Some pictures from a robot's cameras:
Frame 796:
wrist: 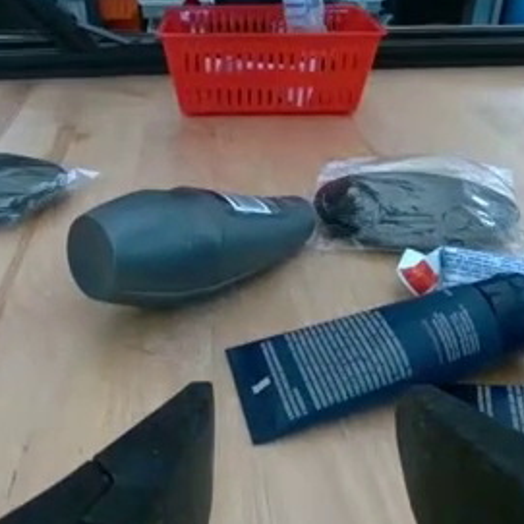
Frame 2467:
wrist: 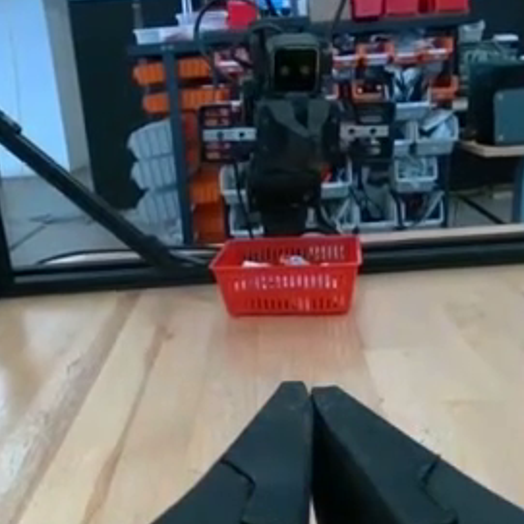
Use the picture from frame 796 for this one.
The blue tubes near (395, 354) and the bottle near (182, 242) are 3.4 inches apart.
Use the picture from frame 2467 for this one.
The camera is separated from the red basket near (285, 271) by 25.4 inches.
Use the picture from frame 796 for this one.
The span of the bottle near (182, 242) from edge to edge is 1.7 inches.
